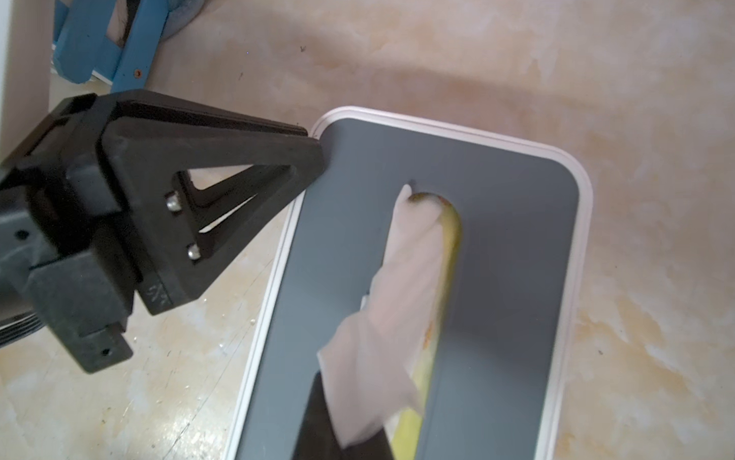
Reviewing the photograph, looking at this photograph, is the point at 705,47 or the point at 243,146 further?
the point at 705,47

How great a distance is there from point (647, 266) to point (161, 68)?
331 millimetres

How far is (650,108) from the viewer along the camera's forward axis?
0.207 m

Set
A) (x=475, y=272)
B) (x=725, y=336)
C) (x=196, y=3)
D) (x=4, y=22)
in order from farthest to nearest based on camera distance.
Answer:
1. (x=196, y=3)
2. (x=725, y=336)
3. (x=475, y=272)
4. (x=4, y=22)

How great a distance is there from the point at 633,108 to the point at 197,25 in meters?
0.291

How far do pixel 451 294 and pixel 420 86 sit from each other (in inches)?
5.19

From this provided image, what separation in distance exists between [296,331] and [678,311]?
0.645 ft

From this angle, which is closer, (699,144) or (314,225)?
(314,225)

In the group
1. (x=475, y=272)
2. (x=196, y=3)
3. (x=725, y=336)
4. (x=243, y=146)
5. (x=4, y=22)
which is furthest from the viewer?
(x=196, y=3)

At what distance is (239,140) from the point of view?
0.122 metres

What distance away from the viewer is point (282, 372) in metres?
0.148

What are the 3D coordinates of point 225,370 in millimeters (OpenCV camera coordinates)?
(-89, 80, 210)

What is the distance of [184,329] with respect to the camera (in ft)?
0.705

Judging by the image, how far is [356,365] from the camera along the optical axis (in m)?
0.103

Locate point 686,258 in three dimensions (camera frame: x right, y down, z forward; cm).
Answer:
(16.7, 1.3, 19.8)

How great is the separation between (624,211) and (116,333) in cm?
24.6

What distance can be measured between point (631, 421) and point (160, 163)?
0.244 meters

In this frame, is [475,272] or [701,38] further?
[701,38]

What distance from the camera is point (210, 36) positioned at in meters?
0.233

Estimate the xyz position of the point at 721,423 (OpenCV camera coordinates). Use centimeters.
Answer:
(17.1, 8.7, 19.1)

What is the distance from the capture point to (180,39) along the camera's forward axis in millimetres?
234

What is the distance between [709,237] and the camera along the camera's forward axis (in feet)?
0.652

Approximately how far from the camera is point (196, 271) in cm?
12.9
